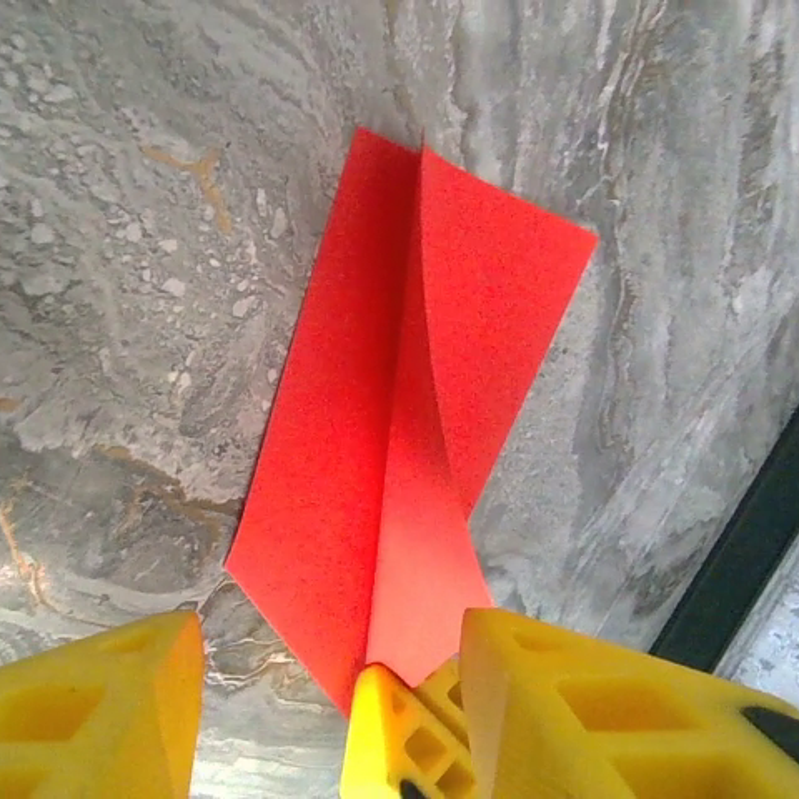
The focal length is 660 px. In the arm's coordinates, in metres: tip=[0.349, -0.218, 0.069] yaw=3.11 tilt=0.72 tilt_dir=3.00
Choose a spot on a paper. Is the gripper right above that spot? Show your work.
Paper: pixel (362, 415)
Where the gripper would land: (147, 477)
Error right in the picture: about 0.056 m
Error up in the picture: about -0.007 m, ignoring height (the point only appears above the landing spot because of the viewpoint)
Picture right, in the arm's axes = (cos(yaw), sin(yaw)) = (cos(3.11), sin(3.11)) = (-1.000, 0.032)
Picture up, in the arm's axes = (-sin(yaw), cos(yaw)) = (-0.032, -1.000)
Move = error right * picture right + error up * picture up = 0.056 * (-1.000, 0.032) + (-0.007) * (-0.032, -1.000) = (-0.056, 0.009) m
Goal = tip + move = (0.349, -0.218) + (-0.056, 0.009) = (0.293, -0.209) m
Distance to move = sqrt((-0.056)^2 + 0.009^2) = 0.057 m
Lined up (within 0.02 m)? 0.057 >= 0.02, so no
